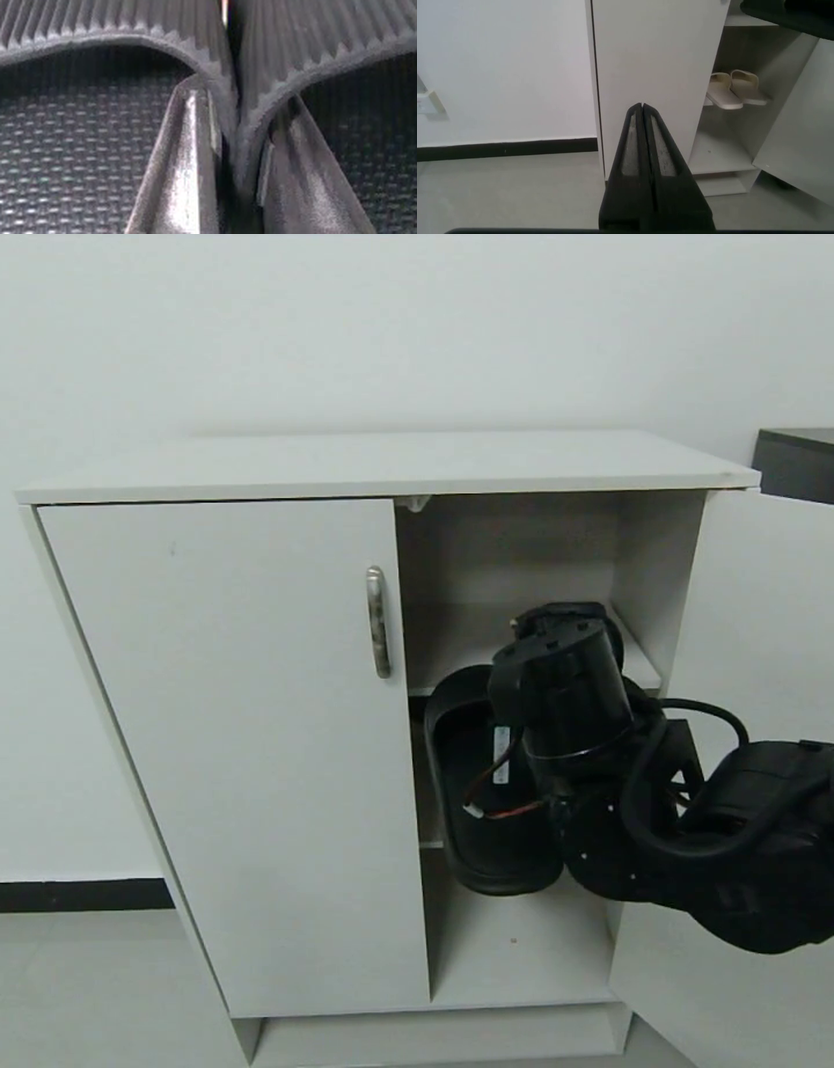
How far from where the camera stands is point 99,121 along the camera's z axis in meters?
0.141

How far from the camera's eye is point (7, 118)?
0.147 metres

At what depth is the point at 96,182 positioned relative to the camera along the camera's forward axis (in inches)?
5.16

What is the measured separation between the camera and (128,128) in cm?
13.7

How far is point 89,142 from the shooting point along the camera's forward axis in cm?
13.9

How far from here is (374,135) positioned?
141mm

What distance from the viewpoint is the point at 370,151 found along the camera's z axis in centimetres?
14.0

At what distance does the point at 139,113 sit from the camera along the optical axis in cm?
13.8
